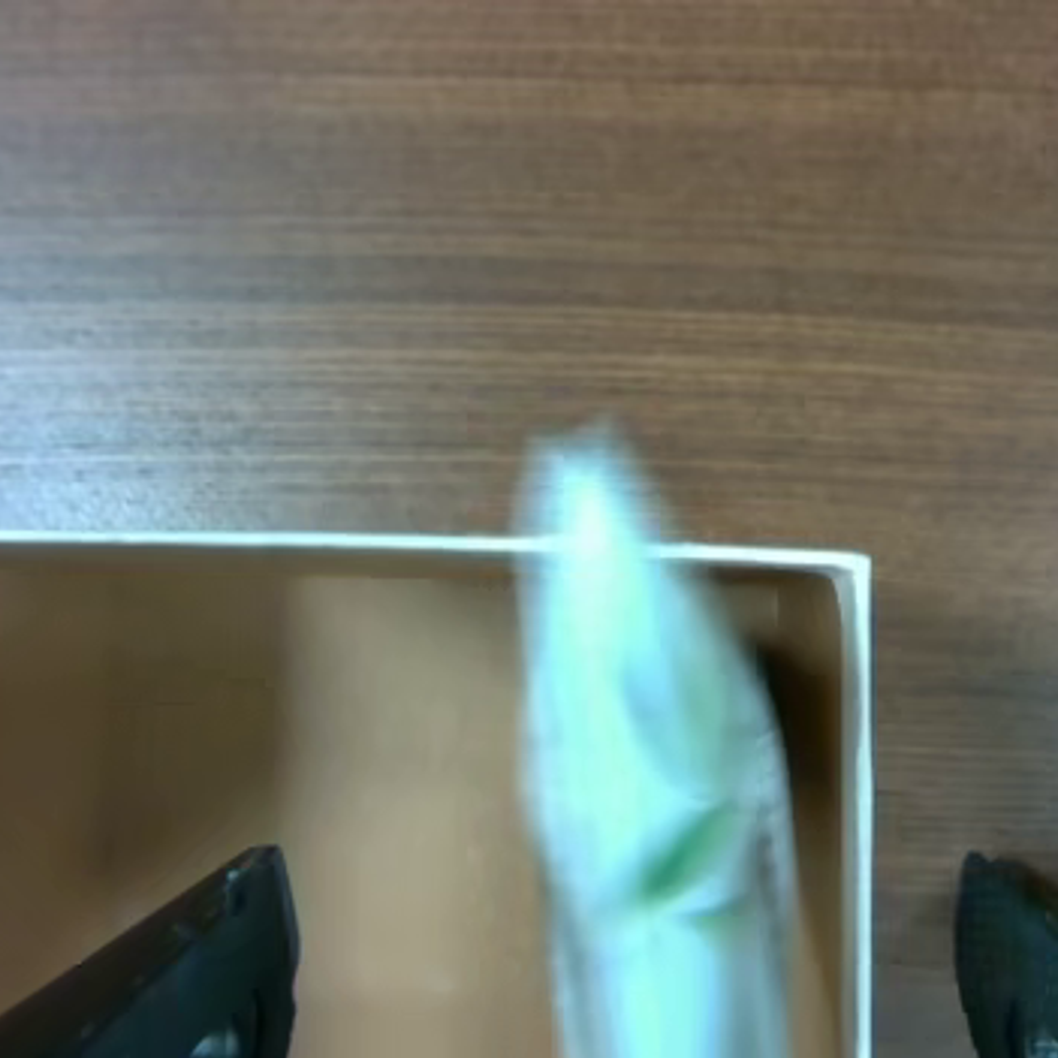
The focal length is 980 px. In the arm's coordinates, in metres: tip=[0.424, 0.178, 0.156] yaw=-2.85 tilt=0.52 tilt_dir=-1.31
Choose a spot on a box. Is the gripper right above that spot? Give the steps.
Box: at (67, 709)
Spot straight below the gripper: (643, 729)
Offset right in the picture: about -0.148 m
Offset up in the picture: about 0.004 m
Picture right, in the arm's axes = (cos(yaw), sin(yaw)) = (cos(-2.85), sin(-2.85)) = (-0.958, -0.287)
Picture up, in the arm's axes = (-sin(yaw), cos(yaw)) = (0.287, -0.958)
Move = offset right * picture right + offset up * picture up = -0.148 * (-0.958, -0.287) + 0.004 * (0.287, -0.958) = (0.143, 0.039) m
New position = tip + move = (0.424, 0.178) + (0.143, 0.039) = (0.567, 0.217) m
Distance to move = sqrt(0.143^2 + 0.039^2) = 0.148 m
Lined up (within 0.02 m)? 0.148 >= 0.02, so no
